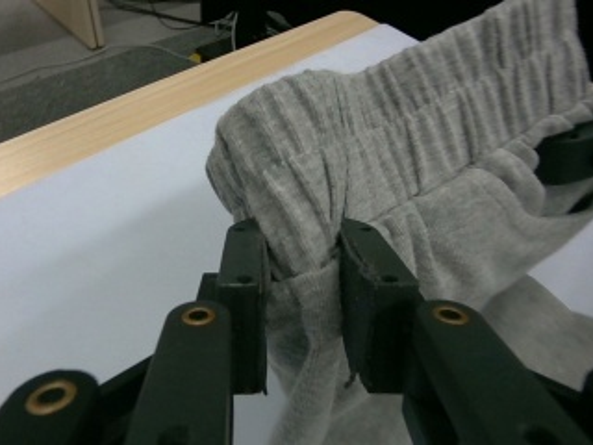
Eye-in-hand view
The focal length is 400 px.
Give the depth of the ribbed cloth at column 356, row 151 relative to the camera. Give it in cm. 12.5 cm
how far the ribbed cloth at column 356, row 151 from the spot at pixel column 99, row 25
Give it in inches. 73.7 in
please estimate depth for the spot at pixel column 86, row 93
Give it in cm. 146.1 cm
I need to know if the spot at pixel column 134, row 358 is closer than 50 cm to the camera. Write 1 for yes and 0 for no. 1
